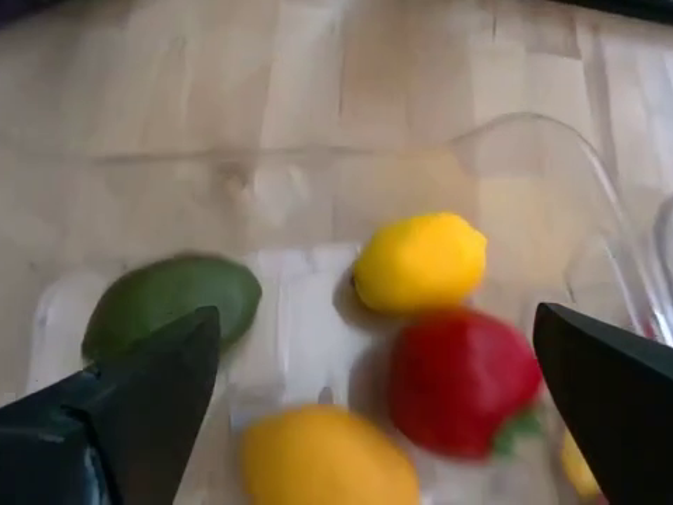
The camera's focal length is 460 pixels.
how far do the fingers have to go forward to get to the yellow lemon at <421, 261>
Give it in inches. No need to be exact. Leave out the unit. 4
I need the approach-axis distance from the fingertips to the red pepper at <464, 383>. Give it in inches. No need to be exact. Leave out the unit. 2
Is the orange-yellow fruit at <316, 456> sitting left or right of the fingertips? left
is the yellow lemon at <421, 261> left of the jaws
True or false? false
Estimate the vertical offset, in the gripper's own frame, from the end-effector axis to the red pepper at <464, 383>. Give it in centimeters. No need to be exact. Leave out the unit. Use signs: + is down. 6
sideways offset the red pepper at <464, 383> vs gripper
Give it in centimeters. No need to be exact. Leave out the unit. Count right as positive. 4
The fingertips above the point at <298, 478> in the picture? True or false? true
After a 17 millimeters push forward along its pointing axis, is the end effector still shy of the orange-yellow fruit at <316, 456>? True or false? true
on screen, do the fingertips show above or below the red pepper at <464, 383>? above
